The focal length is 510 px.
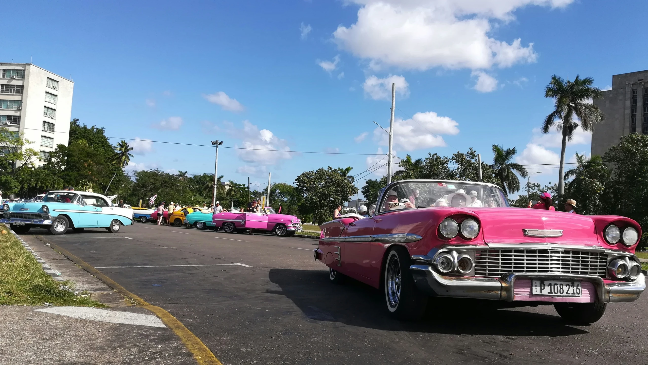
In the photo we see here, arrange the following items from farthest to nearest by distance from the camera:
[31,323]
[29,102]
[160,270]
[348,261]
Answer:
[29,102]
[160,270]
[348,261]
[31,323]

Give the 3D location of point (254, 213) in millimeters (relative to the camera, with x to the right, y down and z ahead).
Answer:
(-3450, 1570, 25266)

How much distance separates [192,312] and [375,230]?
2.10 m

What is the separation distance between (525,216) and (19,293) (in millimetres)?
5160

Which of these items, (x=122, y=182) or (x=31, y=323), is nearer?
(x=31, y=323)

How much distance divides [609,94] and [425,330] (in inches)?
3401

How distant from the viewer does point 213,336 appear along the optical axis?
13.6ft

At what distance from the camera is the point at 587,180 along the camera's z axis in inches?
1056

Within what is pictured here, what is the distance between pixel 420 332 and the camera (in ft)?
14.7

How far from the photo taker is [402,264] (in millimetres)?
4688

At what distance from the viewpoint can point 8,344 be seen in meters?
3.58

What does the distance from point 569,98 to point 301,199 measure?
2791 centimetres

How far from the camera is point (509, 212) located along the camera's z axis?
4531 millimetres

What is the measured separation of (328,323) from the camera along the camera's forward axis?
15.7 feet

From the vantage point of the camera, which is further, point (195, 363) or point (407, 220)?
point (407, 220)

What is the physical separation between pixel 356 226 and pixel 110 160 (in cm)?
8076

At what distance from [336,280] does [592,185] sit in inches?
916

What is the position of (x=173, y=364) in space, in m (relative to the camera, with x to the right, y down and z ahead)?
(-1.00, 1.21, 3.36)

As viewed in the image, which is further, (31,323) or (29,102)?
(29,102)

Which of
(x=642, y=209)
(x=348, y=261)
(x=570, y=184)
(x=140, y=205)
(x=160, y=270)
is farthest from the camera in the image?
(x=140, y=205)

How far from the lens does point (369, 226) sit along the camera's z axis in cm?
579

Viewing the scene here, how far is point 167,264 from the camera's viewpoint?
31.3ft

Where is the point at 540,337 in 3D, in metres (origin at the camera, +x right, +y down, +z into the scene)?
(1.93, 1.38, 4.52)
